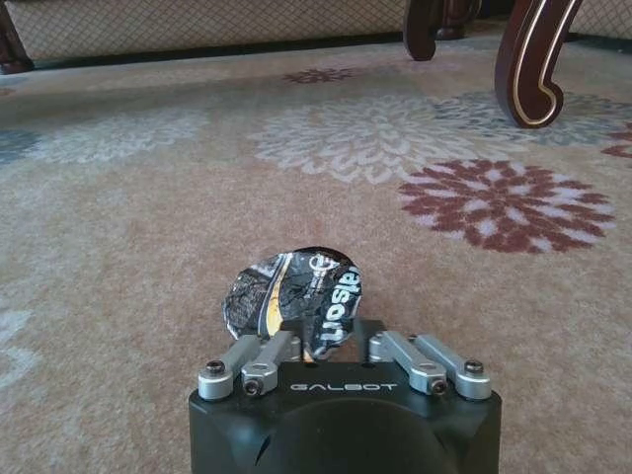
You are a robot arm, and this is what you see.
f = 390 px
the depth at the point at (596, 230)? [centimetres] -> About 35.7 cm
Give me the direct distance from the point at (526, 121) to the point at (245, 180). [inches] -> About 17.7 in
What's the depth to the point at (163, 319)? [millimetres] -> About 300 mm
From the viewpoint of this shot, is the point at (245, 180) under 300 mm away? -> No
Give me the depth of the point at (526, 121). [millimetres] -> About 604 mm
